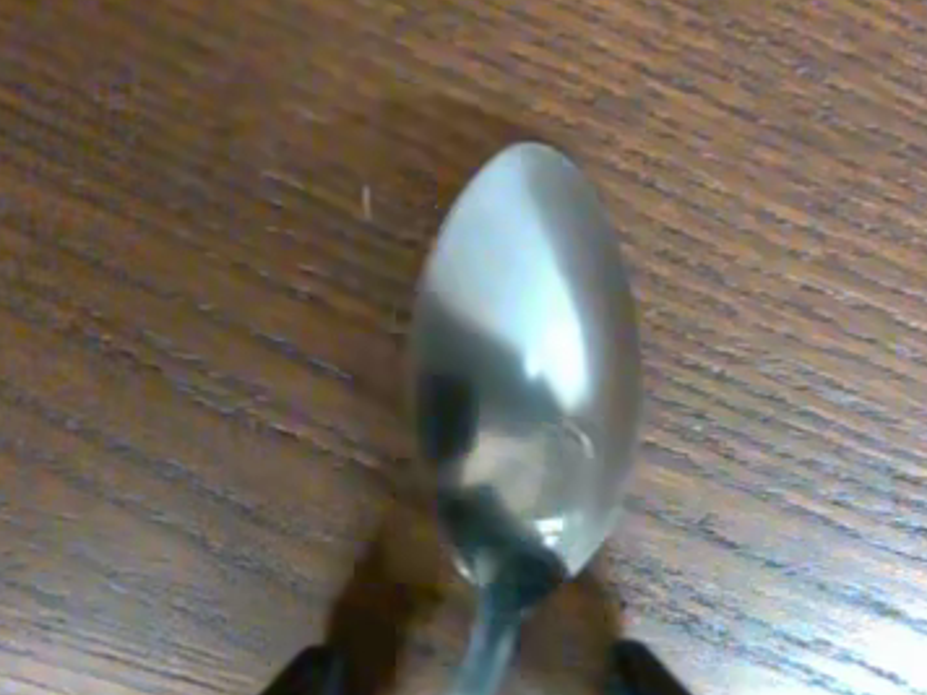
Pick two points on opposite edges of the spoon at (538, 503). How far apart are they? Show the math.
Physical size ≈ 2.0 cm
Endpoints: (435, 495), (619, 511)
Apparent size = √((619 − 435)² + (511 − 495)²) = 185 px
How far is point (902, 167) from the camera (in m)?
0.09
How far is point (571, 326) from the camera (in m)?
0.08
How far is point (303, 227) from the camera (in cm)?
8.7
